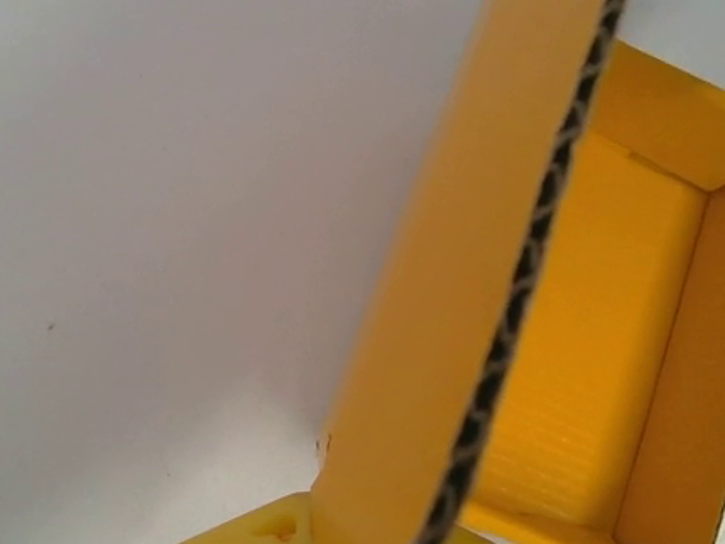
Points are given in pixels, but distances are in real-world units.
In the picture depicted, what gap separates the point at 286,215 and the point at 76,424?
102 millimetres

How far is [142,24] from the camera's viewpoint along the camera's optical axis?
0.260 m

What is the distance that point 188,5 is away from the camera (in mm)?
264

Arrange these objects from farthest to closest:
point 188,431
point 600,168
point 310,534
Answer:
point 600,168
point 188,431
point 310,534

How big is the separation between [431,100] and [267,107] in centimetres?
6.4

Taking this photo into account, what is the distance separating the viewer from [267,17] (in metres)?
0.266

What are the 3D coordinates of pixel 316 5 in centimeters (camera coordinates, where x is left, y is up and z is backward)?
(1.9, 10.8, -27.0)

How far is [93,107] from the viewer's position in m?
0.248

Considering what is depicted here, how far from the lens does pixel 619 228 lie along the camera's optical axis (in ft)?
0.806

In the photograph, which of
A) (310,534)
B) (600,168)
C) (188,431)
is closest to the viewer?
(310,534)

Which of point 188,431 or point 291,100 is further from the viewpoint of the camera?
point 291,100

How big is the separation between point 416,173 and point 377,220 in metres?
0.025

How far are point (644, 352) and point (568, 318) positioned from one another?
0.097 ft

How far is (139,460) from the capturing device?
0.213 m

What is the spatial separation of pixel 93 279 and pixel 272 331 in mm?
66

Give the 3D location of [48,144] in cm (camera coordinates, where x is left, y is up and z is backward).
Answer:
(11.8, 4.8, -24.1)

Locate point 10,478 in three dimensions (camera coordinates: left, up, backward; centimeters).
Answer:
(11.4, -6.7, -20.7)

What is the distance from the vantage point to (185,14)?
0.263 metres

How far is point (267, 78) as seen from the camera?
10.16 inches

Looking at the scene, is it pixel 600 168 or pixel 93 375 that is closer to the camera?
pixel 93 375

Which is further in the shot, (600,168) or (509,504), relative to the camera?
(600,168)

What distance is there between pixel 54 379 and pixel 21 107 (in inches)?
4.17

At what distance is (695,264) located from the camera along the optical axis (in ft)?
0.801
